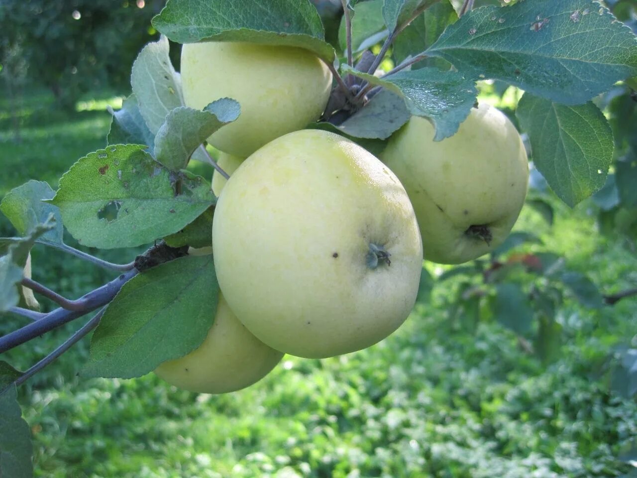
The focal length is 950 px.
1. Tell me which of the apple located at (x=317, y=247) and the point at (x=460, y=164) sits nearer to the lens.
apple located at (x=317, y=247)
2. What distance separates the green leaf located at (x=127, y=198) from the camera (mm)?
340
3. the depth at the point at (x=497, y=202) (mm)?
371
